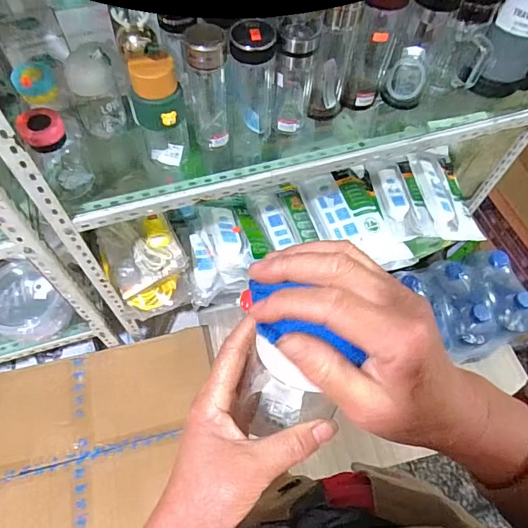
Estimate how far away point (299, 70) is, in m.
0.646
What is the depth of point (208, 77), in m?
0.623
